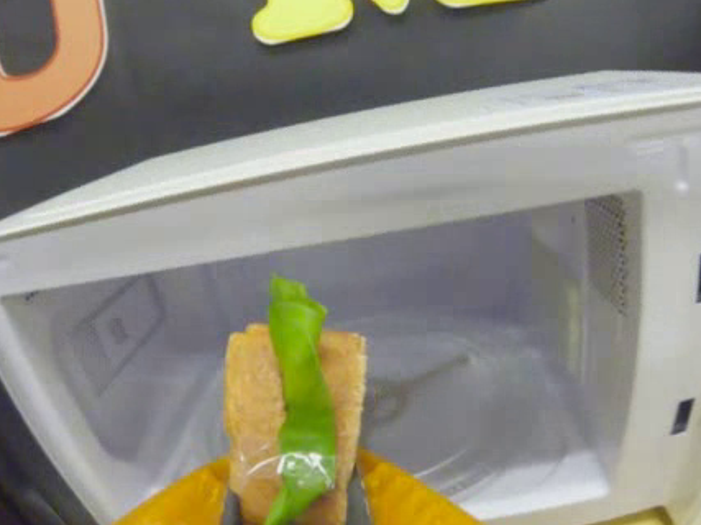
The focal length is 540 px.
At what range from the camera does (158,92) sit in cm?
51.1

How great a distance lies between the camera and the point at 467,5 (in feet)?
1.620

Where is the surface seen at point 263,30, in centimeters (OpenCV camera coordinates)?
(-8.5, -27.8, 49.7)

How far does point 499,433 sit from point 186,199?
254 millimetres

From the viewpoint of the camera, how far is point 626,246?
19.9cm

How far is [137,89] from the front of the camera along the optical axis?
1.659ft

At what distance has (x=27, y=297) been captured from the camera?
217mm

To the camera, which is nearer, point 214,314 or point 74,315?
point 74,315

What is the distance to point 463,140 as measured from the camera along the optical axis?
16.2cm

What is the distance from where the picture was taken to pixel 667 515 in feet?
0.777

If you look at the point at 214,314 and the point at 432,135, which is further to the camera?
the point at 214,314

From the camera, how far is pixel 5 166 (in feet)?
1.693

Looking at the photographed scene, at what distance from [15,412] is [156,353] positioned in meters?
0.168

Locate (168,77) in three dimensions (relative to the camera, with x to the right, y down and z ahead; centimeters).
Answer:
(-19.1, -22.7, 50.6)

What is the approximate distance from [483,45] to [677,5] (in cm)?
26.9

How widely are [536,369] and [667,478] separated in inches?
5.91

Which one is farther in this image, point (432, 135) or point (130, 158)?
point (130, 158)

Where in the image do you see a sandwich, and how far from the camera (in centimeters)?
[294, 437], 11.8 centimeters
